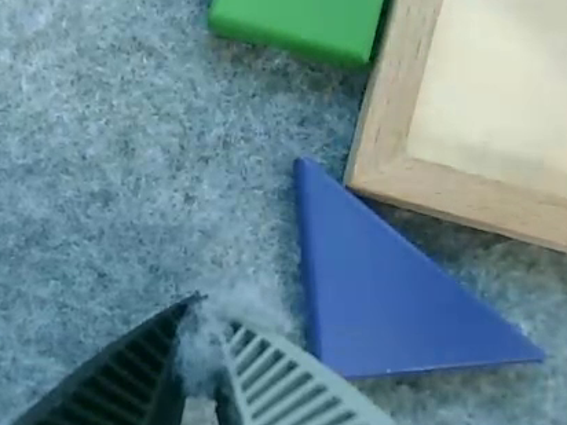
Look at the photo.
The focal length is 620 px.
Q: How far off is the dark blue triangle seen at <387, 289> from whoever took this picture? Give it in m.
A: 0.127 meters, roughly.
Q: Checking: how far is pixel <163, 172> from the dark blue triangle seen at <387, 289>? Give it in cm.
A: I'd say 5.4 centimeters.
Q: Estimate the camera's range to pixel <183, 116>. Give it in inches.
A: 5.4 inches.
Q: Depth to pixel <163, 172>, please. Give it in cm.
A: Looks like 13.4 centimeters.
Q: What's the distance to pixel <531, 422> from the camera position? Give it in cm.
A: Roughly 13.8 centimeters.
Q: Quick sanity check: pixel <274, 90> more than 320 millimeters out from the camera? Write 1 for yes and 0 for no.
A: 0
